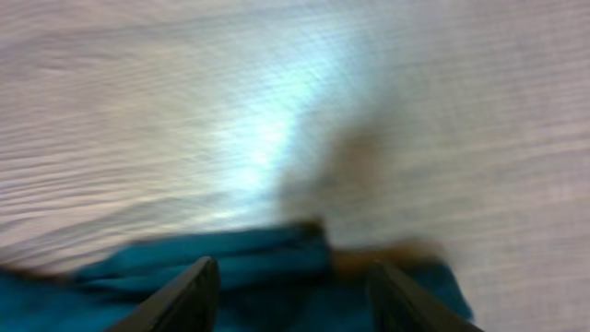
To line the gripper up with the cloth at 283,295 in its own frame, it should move 0.2in to the left and 2.5in down.
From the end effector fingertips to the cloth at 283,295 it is 3.2in.
